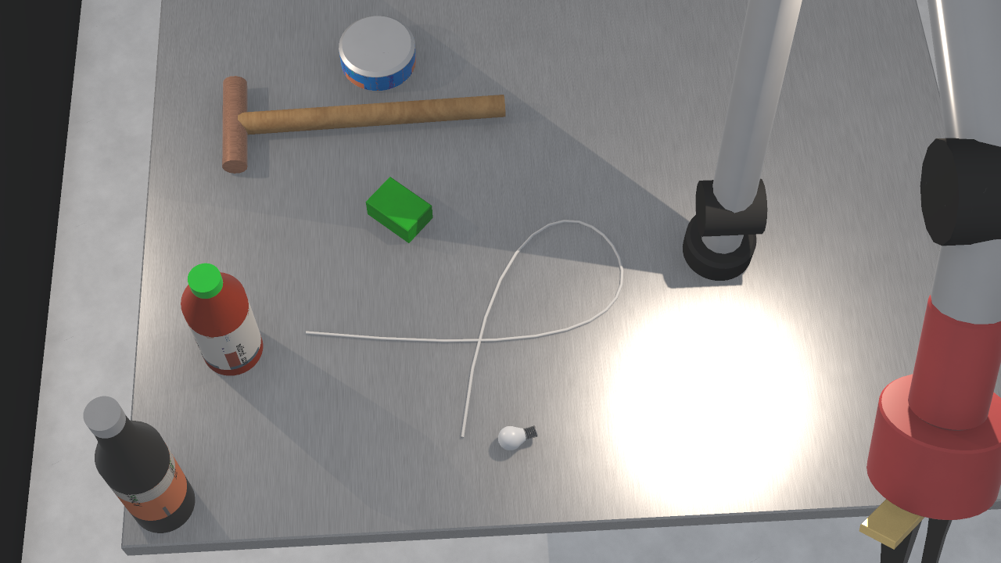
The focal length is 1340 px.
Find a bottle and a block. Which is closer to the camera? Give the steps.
Bottle: at (221, 320), depth ≈ 124.9 cm
Block: at (399, 209), depth ≈ 140.5 cm
Depths: 124.9 < 140.5
Closer to the camera: bottle
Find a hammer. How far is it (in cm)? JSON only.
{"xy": [335, 117], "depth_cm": 146.3}
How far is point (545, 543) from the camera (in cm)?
196.1
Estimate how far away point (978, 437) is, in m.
0.753
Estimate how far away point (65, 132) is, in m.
2.267
